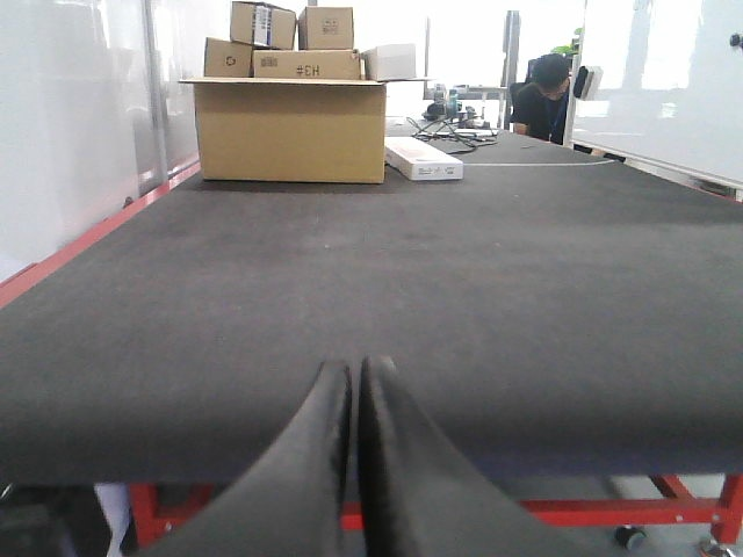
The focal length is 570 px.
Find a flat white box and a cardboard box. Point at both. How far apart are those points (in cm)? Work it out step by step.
Flat white box: at (424, 160), depth ~ 147.9 cm
Cardboard box: at (291, 130), depth ~ 136.0 cm
Difference across the image ~ 33.2 cm
Depth difference = 147.9 - 136.0 = 11.9 cm
Distance = sqrt(difference across the image**2 + depth difference**2) = sqrt(33.2**2 + 11.9**2) = 35.3 cm
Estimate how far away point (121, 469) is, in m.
0.478
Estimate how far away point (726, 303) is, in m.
0.691
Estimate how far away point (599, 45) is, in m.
1.982
